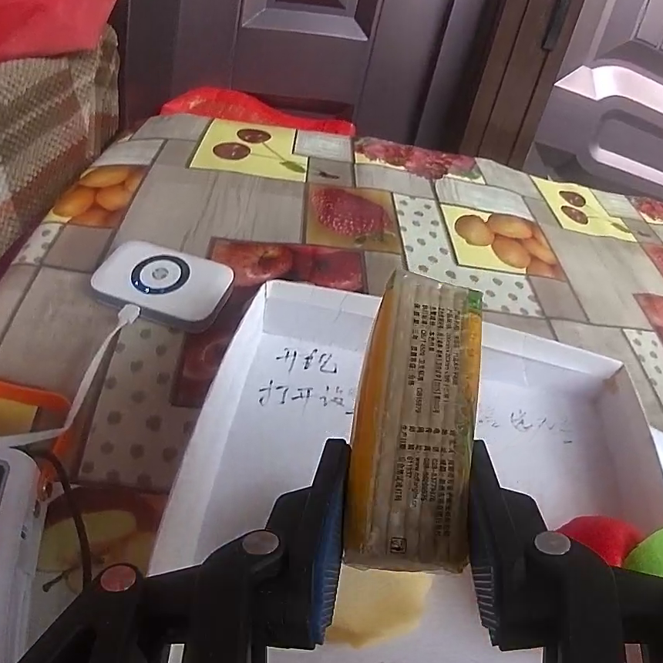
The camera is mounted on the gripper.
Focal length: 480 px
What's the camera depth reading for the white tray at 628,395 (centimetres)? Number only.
29.5
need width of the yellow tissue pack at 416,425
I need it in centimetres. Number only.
2.8
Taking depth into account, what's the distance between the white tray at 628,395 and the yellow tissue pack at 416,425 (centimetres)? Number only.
24.3
